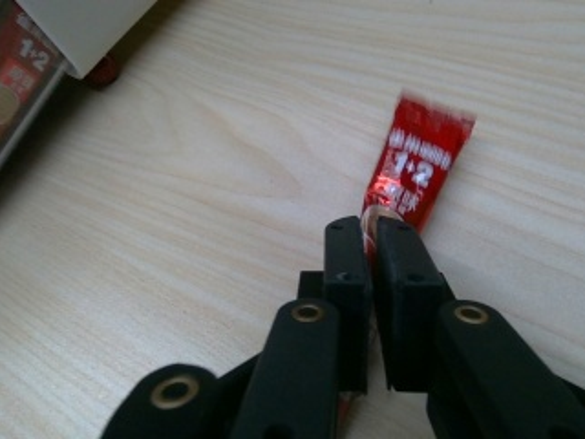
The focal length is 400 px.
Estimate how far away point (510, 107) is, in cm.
15.4
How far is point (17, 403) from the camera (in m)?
0.126
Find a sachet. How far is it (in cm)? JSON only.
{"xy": [419, 160], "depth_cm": 11.7}
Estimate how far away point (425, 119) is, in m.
0.117
